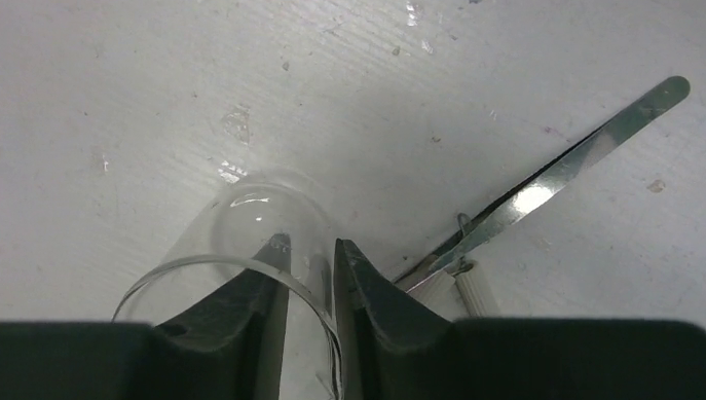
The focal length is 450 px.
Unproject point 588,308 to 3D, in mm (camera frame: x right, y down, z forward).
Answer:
(91, 42, 179)

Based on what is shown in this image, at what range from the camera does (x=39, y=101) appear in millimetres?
164

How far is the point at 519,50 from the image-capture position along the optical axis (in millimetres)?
157

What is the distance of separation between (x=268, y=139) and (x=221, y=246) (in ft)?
0.156

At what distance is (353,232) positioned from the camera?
0.569 feet

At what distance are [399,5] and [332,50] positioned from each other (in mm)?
27

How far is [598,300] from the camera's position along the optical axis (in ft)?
0.585

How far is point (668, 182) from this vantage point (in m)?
0.167

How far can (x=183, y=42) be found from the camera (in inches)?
6.21

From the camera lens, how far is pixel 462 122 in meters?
0.163

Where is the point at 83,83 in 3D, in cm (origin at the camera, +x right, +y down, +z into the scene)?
(-10.3, -4.5, 16.2)

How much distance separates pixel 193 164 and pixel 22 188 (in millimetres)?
75

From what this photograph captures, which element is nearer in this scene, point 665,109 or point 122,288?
point 665,109

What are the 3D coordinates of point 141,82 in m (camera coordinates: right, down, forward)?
(-0.080, -0.044, 0.162)

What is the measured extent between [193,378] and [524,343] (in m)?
0.032

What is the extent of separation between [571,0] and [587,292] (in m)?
0.107

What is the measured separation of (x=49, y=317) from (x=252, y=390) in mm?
170

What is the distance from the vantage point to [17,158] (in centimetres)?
16.9

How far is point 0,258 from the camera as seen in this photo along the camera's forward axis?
0.590 feet
